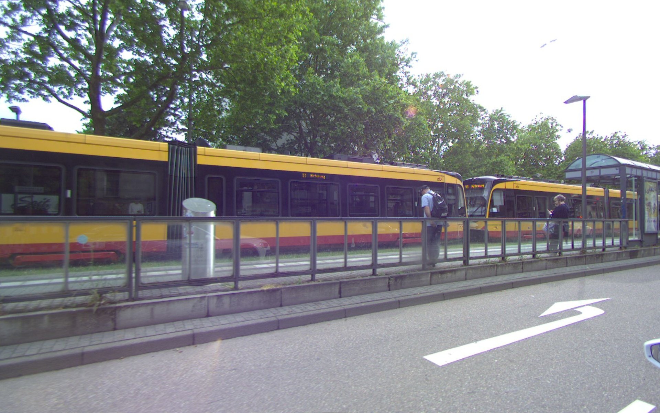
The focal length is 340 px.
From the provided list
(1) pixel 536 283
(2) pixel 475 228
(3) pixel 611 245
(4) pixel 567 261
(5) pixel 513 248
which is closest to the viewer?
(1) pixel 536 283

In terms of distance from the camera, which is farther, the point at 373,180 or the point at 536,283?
the point at 373,180

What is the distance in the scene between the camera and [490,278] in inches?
260

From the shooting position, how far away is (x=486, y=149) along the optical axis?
1937 inches

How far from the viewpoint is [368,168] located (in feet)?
42.8

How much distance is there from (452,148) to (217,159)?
140ft

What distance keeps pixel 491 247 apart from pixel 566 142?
71.4 meters

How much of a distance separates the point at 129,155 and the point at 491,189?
1610 cm

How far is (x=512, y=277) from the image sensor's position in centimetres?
696

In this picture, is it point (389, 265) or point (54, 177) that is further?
point (54, 177)

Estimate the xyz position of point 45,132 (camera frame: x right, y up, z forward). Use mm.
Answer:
(-6872, 1761, 8114)

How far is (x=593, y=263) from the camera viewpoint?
8798mm

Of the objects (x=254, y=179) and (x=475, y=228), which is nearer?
(x=254, y=179)

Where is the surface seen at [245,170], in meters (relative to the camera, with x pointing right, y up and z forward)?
(-2.73, 1.16, 10.66)

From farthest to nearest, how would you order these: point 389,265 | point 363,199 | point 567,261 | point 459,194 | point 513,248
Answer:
point 459,194
point 363,199
point 567,261
point 513,248
point 389,265

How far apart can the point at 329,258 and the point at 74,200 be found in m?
6.57

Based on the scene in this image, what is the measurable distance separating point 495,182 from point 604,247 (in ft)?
25.1

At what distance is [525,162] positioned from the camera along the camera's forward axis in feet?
231

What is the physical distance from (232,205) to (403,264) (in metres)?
5.96

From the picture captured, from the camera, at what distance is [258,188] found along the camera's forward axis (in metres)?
13.1

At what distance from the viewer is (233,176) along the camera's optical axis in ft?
34.2

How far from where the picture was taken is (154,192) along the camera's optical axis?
11.3m

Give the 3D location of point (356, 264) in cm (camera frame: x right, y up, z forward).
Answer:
(43, -94, 594)
